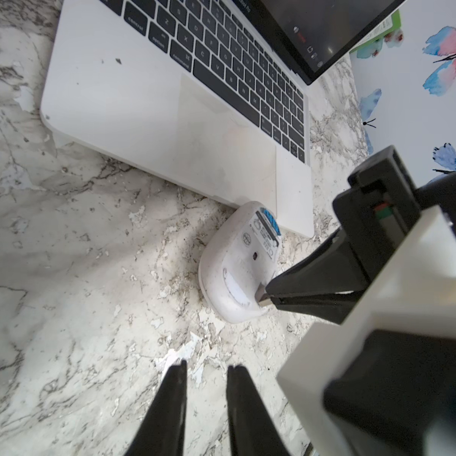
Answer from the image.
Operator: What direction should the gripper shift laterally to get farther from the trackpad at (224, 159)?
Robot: left
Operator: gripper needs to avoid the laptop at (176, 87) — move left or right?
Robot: right
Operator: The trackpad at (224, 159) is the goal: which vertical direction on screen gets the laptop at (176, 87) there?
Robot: down
